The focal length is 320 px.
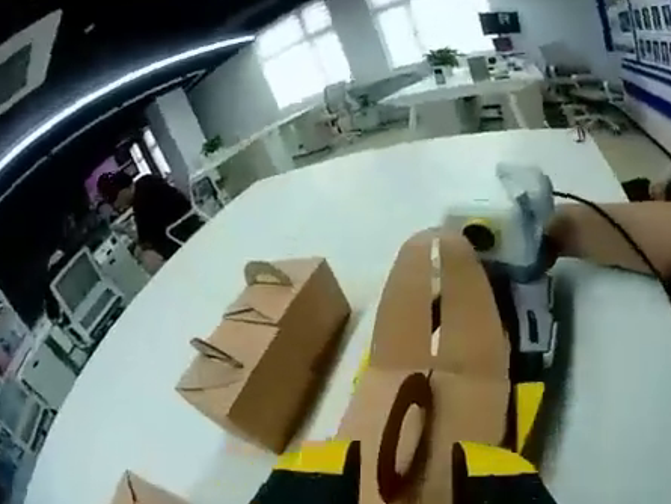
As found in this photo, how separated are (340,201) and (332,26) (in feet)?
15.10

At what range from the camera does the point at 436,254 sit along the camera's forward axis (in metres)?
0.17

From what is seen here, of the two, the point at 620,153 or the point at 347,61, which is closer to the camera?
the point at 620,153

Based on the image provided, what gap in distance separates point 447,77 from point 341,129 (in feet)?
7.80

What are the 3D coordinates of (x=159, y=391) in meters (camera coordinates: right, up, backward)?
(-0.296, -0.205, -0.421)

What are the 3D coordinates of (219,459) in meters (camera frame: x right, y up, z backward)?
(-0.139, -0.215, -0.278)

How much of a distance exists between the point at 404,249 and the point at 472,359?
0.247ft

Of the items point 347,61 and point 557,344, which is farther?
point 347,61

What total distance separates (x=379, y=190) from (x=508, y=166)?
1.488 ft

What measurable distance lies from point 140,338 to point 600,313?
0.81 meters

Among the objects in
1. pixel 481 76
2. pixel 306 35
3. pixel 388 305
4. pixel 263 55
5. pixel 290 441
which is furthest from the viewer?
pixel 263 55

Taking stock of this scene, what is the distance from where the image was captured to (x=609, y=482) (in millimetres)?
112

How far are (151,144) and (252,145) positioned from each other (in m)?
2.92

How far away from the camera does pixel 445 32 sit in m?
3.39

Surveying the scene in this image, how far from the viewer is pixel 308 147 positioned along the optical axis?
4.79 metres

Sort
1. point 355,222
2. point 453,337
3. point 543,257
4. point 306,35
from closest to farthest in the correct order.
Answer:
point 453,337 → point 543,257 → point 355,222 → point 306,35

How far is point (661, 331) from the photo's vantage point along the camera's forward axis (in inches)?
6.76

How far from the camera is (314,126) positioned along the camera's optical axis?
15.023ft

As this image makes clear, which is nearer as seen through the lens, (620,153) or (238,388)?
(238,388)

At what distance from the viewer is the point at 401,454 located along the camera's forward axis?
0.13 metres

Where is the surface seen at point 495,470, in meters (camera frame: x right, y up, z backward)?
(0.046, -0.065, -0.070)

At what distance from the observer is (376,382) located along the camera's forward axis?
0.593 feet

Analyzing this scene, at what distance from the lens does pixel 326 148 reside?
4.71 m
